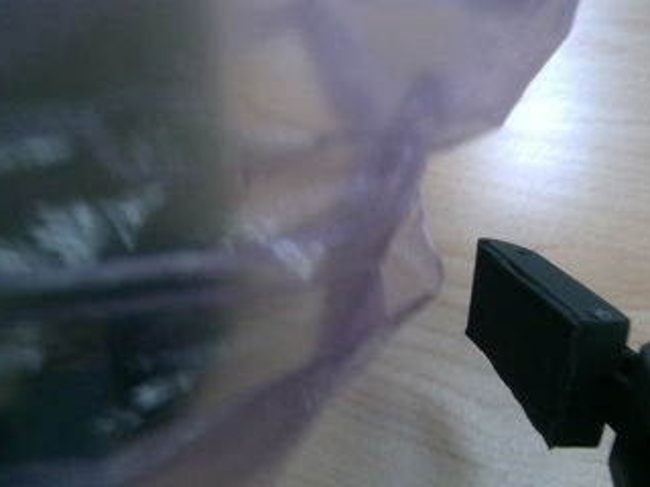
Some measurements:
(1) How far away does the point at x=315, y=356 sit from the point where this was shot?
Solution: About 126 mm from the camera.
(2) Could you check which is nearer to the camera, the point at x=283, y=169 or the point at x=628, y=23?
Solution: The point at x=283, y=169 is nearer.
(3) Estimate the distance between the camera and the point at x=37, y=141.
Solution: Roughly 158 mm from the viewpoint.
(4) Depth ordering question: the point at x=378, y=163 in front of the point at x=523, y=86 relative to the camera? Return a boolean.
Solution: true
